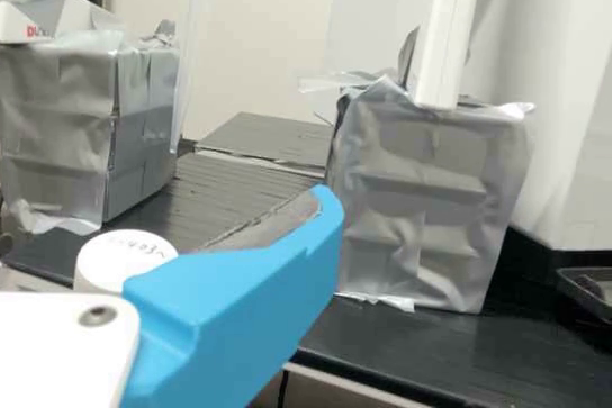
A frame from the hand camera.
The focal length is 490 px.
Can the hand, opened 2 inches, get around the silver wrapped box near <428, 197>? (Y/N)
N

